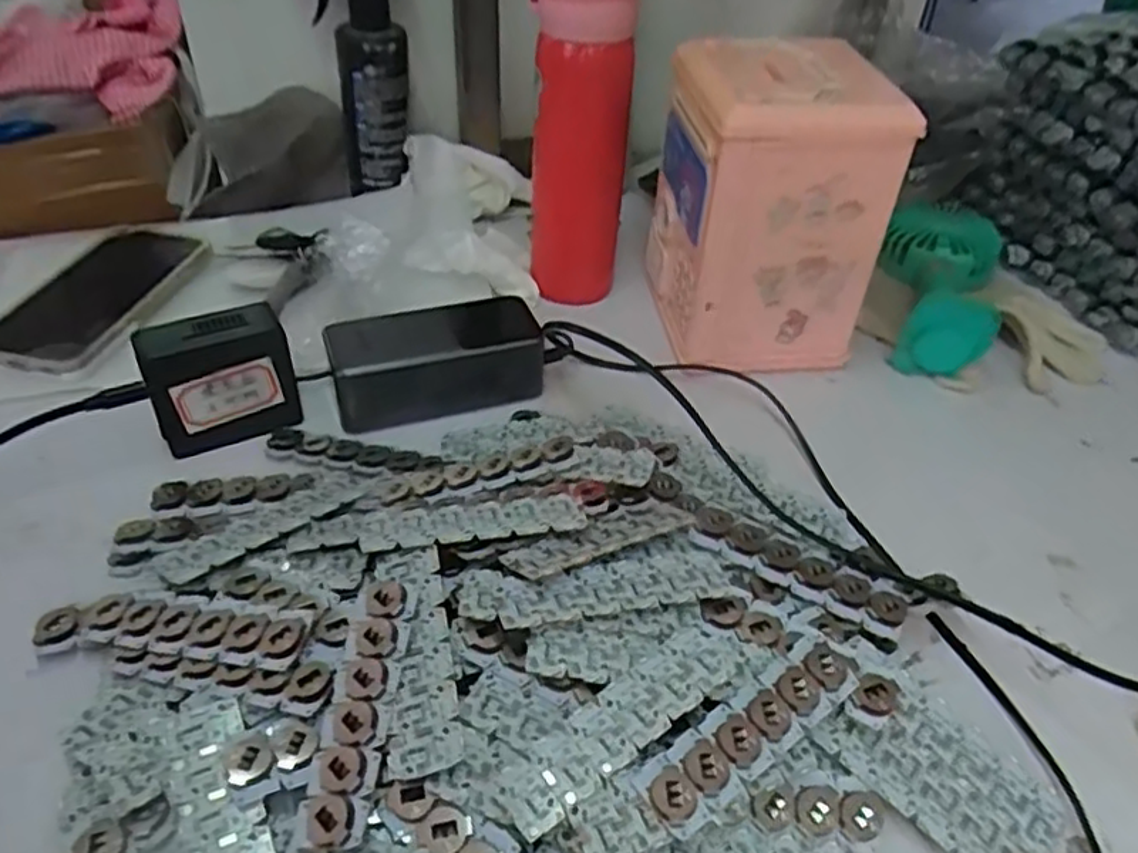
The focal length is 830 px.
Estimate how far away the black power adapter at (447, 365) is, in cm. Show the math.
Opposite edges: (332, 379), (543, 339)
Actual size ≈ 13.5 cm
Apparent size = √((543 − 332)² + (379 − 339)²) = 215 px
Depth = focal length × actual size / apparent size = 830 × 13.5 / 215 = 52.1 cm
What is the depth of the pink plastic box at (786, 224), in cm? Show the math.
Opposite edges: (790, 37), (790, 370)
Actual size ≈ 22.4 cm
Apparent size = 370 − 37 = 333 px
Depth = focal length × actual size / apparent size = 830 × 22.4 / 333 = 55.8 cm
